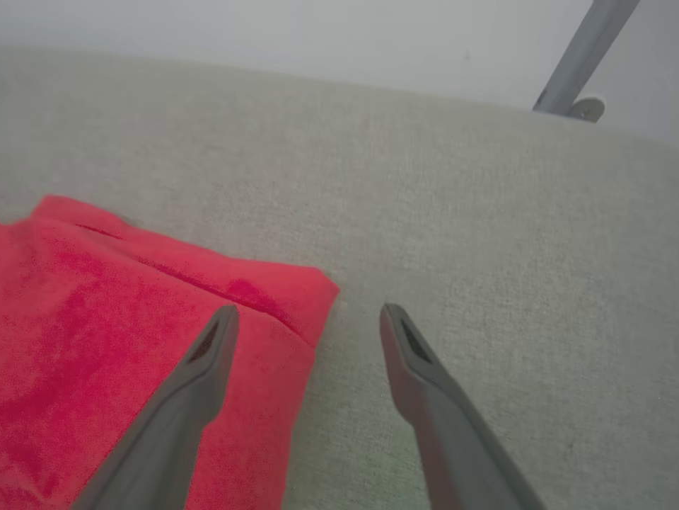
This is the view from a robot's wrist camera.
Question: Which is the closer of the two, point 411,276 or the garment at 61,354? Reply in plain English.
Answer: Checking point 411,276 against the garment at 61,354, the one with less depth is the garment at 61,354.

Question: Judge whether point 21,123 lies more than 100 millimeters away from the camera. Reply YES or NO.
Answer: YES

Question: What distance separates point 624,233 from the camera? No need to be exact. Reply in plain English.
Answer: The camera is separated from point 624,233 by 27 centimeters.

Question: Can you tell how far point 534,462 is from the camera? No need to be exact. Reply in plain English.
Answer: In camera coordinates, point 534,462 has a depth of 19 centimeters.

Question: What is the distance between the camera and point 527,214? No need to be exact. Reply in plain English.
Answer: Relative to the camera, point 527,214 sits at a depth of 27 centimeters.

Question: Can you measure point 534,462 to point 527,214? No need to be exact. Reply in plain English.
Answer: Straight-line distance, point 534,462 to point 527,214: 17 centimeters.

